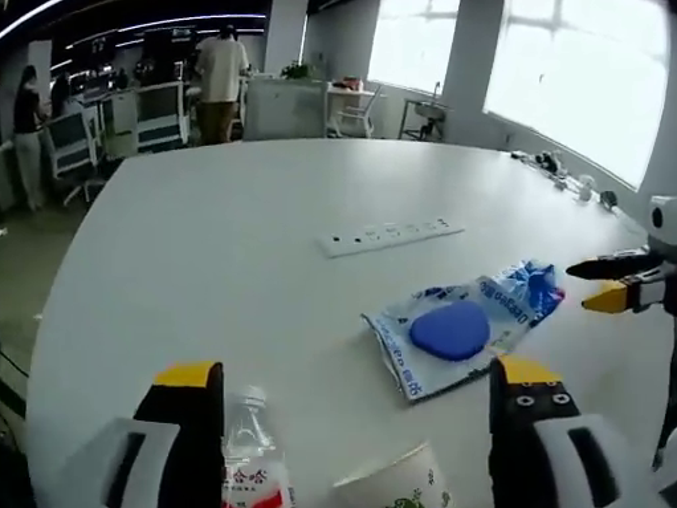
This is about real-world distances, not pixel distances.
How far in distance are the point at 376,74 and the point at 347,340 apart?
4536 millimetres

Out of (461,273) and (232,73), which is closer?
(461,273)

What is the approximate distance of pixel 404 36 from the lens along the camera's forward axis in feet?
9.820

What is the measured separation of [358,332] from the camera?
0.974 feet

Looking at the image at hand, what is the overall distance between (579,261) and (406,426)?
1.898 ft

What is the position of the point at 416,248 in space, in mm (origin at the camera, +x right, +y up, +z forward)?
(126, 8, 438)

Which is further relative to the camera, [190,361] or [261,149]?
[261,149]

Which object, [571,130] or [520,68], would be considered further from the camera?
[520,68]

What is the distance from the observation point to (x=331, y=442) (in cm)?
19.7

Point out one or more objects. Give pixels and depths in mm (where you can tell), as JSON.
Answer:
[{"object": "clear pouch", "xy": [452, 334]}, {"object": "blue packet", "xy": [523, 289], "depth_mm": 319}, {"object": "power strip", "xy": [388, 235], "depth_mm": 461}, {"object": "bottle", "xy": [252, 490]}]

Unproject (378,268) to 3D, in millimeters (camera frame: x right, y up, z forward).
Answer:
(56, -21, 390)

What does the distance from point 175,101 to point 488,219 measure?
2.306 metres

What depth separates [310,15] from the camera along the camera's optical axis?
4835mm

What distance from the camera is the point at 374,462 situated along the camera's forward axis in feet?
0.603

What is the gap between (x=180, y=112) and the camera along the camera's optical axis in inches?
70.58

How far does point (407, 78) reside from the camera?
10.497 feet

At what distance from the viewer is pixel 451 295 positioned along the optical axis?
34.5 cm

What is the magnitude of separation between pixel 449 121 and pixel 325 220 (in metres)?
2.920
